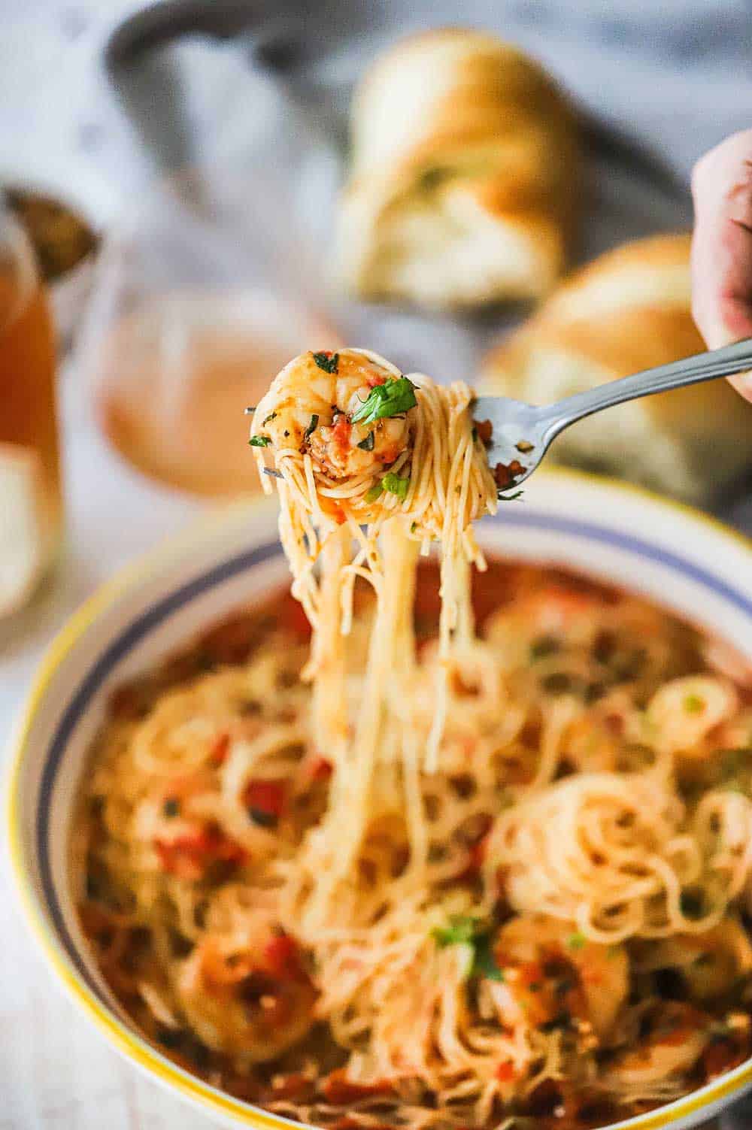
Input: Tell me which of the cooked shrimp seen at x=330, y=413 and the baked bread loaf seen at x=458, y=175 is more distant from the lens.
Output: The baked bread loaf is further away.
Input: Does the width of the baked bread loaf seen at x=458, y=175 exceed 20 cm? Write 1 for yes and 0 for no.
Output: 0
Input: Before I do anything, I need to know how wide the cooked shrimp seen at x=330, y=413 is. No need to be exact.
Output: I'd put it at 4 cm.
